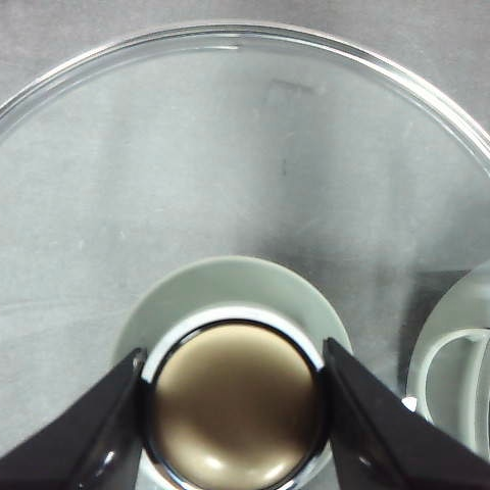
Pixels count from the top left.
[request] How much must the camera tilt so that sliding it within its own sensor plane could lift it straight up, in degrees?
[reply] 78 degrees
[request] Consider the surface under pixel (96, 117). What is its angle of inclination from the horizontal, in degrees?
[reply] 0 degrees
